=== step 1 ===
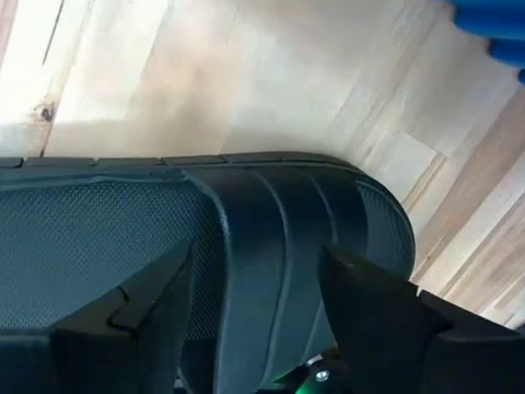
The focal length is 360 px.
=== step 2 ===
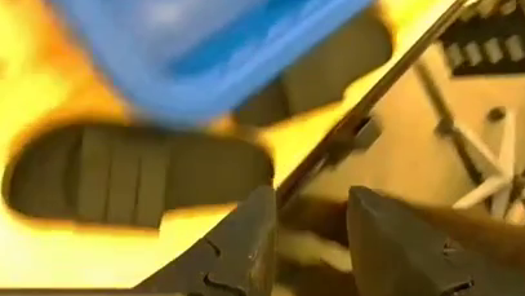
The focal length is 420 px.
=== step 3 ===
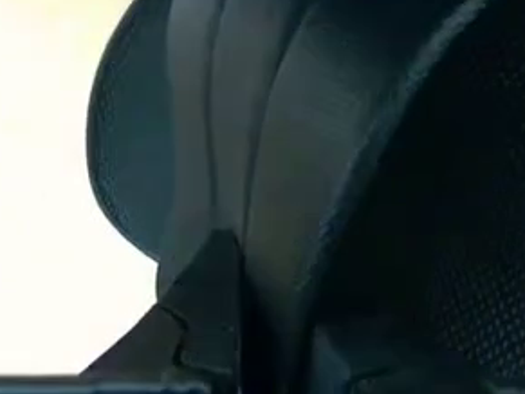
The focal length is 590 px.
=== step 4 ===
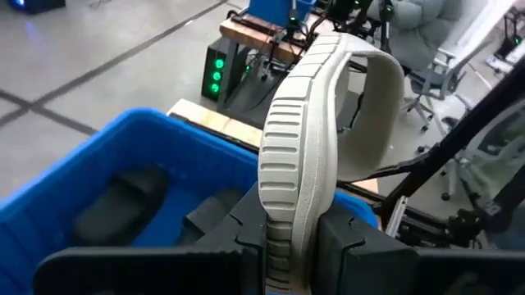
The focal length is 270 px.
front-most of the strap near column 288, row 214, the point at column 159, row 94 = the strap near column 288, row 214
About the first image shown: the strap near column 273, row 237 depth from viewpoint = 121 millimetres
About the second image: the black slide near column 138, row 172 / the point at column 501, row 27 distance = 685 millimetres
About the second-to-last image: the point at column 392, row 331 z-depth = 71 millimetres
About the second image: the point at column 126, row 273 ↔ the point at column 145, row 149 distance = 142 millimetres
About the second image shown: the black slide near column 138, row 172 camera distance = 368 millimetres
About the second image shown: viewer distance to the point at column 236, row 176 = 443 millimetres
